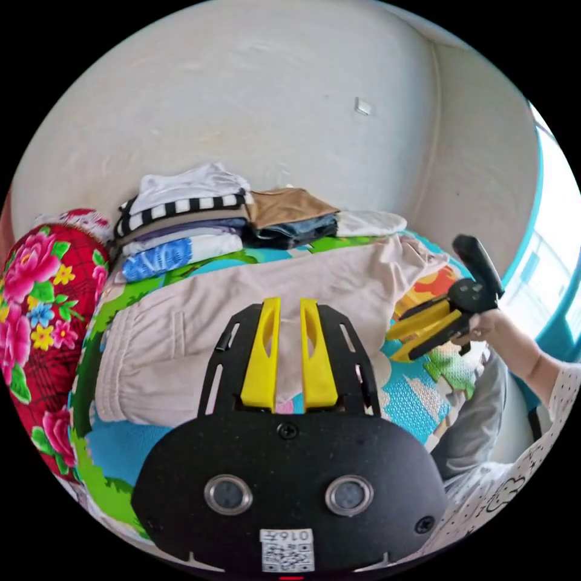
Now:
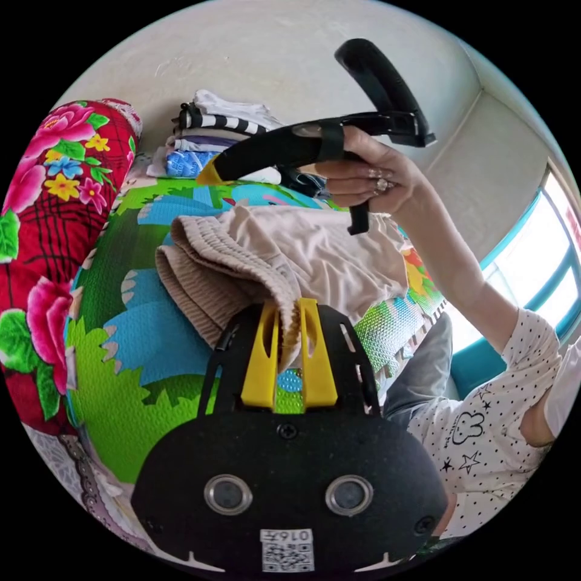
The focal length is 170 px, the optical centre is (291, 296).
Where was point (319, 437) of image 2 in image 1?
on the gripper
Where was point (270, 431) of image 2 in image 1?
on the gripper
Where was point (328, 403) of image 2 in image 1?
on the gripper
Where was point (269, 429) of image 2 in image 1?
on the gripper
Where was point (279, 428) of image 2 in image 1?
on the gripper
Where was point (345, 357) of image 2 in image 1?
on the gripper
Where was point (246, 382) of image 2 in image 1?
on the gripper
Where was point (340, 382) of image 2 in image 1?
on the gripper
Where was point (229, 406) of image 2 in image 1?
on the gripper
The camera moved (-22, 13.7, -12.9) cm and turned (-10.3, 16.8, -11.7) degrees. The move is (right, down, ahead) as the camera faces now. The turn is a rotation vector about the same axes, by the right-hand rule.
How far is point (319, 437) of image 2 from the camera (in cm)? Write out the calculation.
Same point in image 1: it moves with the camera, so can't triangulate
Depth ≈ 4.3 cm
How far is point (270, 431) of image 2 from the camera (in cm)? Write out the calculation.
Same point in image 1: it moves with the camera, so can't triangulate
Depth ≈ 4.5 cm
